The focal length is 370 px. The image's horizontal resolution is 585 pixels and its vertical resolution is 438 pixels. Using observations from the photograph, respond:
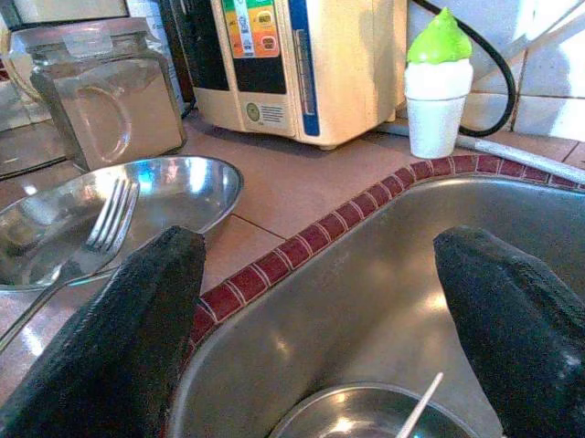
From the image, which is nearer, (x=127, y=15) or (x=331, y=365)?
(x=331, y=365)

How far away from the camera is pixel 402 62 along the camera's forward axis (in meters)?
0.386

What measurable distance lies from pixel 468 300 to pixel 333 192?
0.218m

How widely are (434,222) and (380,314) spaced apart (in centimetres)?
9.1

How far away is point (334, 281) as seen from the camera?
0.860 ft

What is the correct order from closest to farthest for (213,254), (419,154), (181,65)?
(213,254) → (419,154) → (181,65)

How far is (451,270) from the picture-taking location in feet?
0.295

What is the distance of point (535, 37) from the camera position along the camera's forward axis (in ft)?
1.020

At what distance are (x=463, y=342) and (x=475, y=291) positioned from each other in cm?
1.5

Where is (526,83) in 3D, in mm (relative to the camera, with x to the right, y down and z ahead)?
(215, -121, 334)

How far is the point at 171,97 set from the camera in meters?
0.391

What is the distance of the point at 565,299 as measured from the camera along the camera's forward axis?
0.208 ft

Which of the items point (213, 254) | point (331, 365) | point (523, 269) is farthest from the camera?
point (331, 365)

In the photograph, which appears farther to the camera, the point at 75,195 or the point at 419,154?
the point at 419,154

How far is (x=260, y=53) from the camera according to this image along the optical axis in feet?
1.083

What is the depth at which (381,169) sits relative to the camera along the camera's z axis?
1.052ft

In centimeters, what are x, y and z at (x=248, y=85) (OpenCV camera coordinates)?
(-4.4, -12.8, 35.9)

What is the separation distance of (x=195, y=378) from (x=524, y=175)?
10.94 inches

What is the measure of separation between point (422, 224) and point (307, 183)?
10.3 cm

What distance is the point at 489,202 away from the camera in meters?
0.296

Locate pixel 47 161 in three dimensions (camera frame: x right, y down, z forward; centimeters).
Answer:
(-32.5, -7.2, 48.0)

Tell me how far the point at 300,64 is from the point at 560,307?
285mm

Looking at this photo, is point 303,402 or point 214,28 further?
point 214,28
